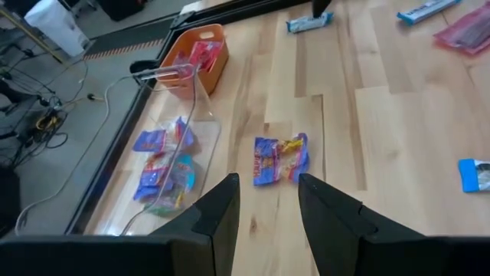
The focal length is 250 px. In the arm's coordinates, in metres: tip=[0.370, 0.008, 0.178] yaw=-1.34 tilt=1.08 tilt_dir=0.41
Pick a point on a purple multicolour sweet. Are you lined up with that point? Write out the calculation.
Purple multicolour sweet: pixel (279, 159)
Going straight down, the gripper lands at: (318, 274)
Gap right in the picture ≈ -0.025 m
Gap up in the picture ≈ 0.134 m
Picture right, in the arm's axes = (cos(yaw), sin(yaw)) = (cos(-1.34), sin(-1.34)) = (0.229, -0.973)
Picture up, in the arm's axes = (-sin(yaw), cos(yaw)) = (0.973, 0.229)
Move = gap right × picture right + gap up × picture up = -0.025 × (0.229, -0.973) + 0.134 × (0.973, 0.229) = (0.125, 0.055) m
Target = tip + move = (0.370, 0.008) + (0.125, 0.055) = (0.495, 0.063) m
Distance to move = √(0.125² + 0.055²) = 0.137 m
Lined up (within 0.02 m)? 0.137 ≥ 0.02, so no
